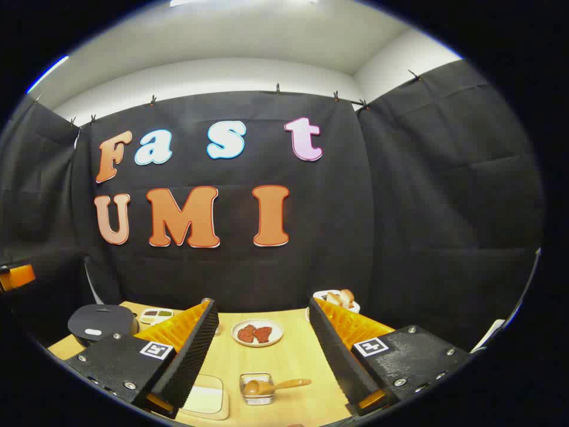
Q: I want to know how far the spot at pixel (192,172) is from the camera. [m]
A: 0.803
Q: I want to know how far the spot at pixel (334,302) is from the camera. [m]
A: 0.557
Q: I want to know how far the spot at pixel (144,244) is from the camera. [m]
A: 0.747
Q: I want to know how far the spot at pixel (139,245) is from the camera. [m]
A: 0.742
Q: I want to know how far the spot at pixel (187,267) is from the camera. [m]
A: 0.789
